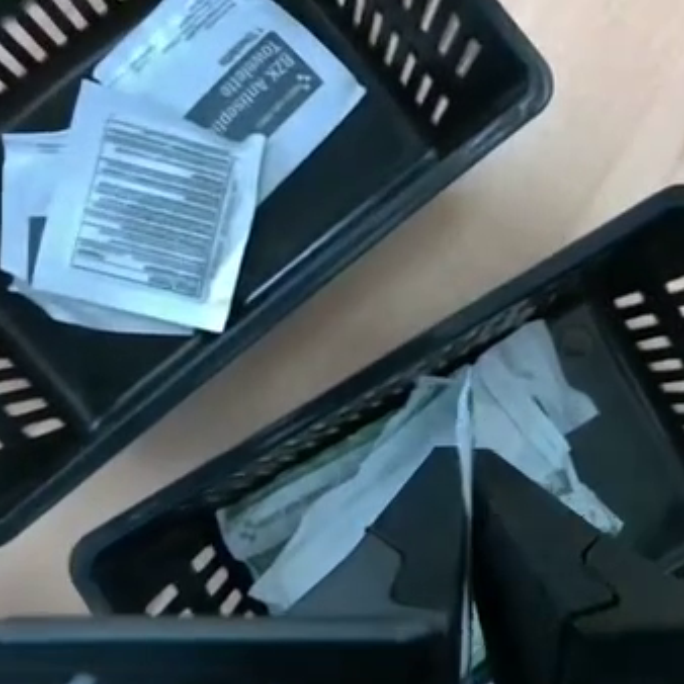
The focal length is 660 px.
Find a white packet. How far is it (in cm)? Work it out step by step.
Position in the image: (154, 193)
Edges: (127, 310), (175, 117)
Apparent size = sqrt((175 - 127)^2 + (310 - 117)^2) = 199 px
Actual size: about 5.4 cm
Distance from the camera = focal length * actual size / apparent size = 660 * 5.4 / 199 = 17.9 cm
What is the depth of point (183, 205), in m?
0.18
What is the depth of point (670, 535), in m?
0.20
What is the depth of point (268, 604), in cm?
18.3
